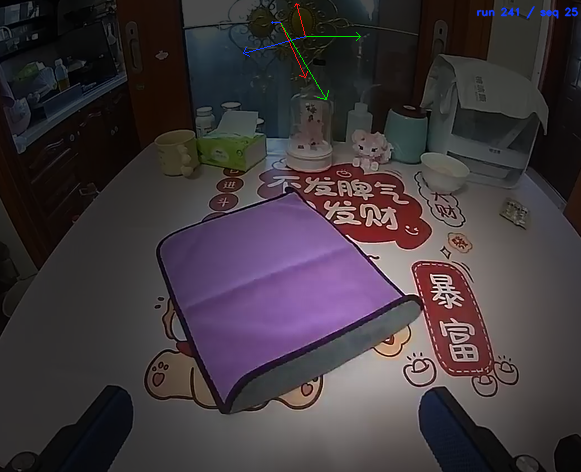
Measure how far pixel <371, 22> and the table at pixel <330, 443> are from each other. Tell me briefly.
Somewhere around 898 mm.
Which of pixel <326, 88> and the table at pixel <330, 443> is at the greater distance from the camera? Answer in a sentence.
Pixel <326, 88> is more distant.
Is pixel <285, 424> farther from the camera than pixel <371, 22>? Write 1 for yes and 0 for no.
0
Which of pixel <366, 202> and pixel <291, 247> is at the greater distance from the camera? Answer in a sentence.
Pixel <366, 202> is the farther one.
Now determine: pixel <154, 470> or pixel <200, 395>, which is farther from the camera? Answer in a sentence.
Pixel <200, 395> sits farther back.
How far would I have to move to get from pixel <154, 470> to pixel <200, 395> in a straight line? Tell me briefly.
Looks like 101 mm.
